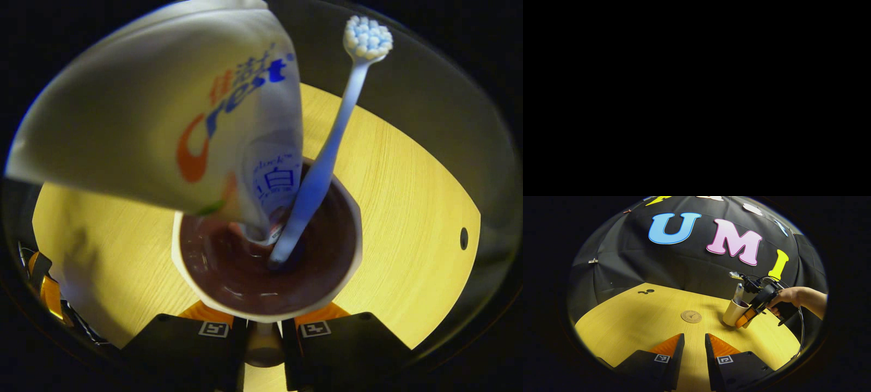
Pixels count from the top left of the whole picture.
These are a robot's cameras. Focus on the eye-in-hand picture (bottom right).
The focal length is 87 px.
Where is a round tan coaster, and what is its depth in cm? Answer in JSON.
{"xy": [691, 316], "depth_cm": 36.0}
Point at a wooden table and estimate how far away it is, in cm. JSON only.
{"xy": [631, 324], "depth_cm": 22.0}
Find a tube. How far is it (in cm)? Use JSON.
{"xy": [739, 293], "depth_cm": 30.8}
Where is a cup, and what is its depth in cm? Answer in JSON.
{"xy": [733, 315], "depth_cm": 30.4}
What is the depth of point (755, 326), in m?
0.356
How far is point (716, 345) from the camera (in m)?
0.105
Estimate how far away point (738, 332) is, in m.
0.305
